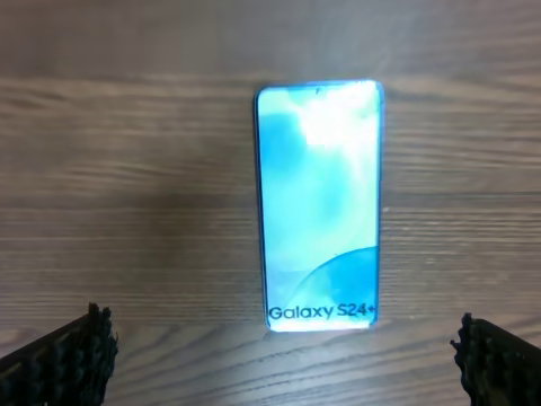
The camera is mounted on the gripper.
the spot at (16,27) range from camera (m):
0.22
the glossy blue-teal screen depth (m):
0.23
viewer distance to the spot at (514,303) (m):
0.25
